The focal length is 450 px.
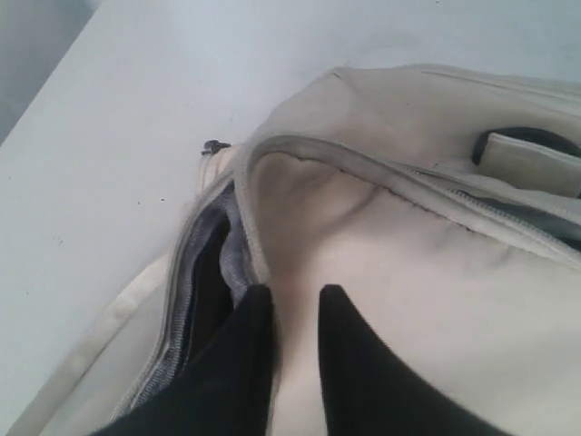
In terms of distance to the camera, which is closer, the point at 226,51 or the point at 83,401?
the point at 83,401

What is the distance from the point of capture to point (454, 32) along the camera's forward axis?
48.2cm

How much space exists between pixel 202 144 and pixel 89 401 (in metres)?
0.246

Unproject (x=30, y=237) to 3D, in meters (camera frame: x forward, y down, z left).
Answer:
(0.427, 0.038, 0.245)

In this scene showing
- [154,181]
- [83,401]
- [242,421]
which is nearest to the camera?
[242,421]

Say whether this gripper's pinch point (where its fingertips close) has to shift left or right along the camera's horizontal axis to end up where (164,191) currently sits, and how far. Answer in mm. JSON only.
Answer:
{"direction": "left", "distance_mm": 121}

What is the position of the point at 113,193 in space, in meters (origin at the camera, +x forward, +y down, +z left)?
(0.440, -0.005, 0.172)

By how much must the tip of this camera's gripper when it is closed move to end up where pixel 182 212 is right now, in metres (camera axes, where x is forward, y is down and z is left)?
(0.294, -0.019, 0.101)

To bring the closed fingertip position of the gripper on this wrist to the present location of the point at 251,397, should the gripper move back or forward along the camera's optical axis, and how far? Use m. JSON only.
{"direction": "back", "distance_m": 0.048}

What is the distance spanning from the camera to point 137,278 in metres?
0.372

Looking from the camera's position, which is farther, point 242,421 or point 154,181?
point 154,181

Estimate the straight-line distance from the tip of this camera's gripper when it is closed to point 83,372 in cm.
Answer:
28.8

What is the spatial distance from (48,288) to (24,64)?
1.129 feet

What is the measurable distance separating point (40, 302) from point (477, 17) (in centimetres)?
51.6

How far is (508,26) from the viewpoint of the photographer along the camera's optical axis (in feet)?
1.551

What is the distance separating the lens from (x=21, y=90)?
58.9 cm

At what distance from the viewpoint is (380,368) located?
77 millimetres

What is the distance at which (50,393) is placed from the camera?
0.332m

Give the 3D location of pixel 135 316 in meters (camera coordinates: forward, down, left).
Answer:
(0.354, 0.093, 0.121)

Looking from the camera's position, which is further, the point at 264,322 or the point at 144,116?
the point at 144,116

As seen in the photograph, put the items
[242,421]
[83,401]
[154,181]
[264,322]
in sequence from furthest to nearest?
[154,181] > [83,401] > [264,322] > [242,421]

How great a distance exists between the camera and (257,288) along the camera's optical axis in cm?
11.2

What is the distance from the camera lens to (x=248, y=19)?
21.99 inches

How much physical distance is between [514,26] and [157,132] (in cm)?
39.0

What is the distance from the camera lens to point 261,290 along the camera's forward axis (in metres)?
0.110

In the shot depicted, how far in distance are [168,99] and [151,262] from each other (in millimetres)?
202

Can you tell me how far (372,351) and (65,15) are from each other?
0.693 metres
